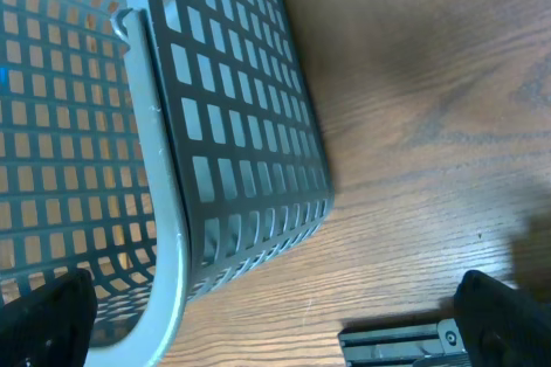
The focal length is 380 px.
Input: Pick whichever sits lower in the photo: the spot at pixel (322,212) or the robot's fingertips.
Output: the robot's fingertips
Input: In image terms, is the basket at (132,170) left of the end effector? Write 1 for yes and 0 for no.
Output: 1
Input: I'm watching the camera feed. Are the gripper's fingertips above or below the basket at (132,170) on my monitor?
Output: below
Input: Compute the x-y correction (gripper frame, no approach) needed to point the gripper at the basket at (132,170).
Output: left by 155 mm; down by 127 mm
